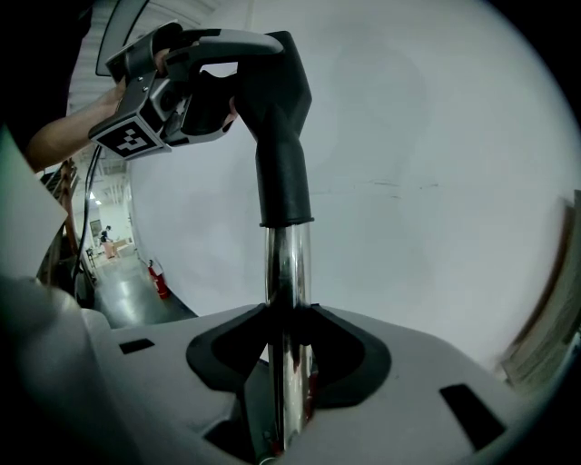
straight-line distance the nozzle at (283, 136) to the vacuum wand at (289, 299) - 118 millimetres
the spot at (343, 237) range from camera - 290 millimetres
depth to the nozzle at (283, 136) - 87 millimetres
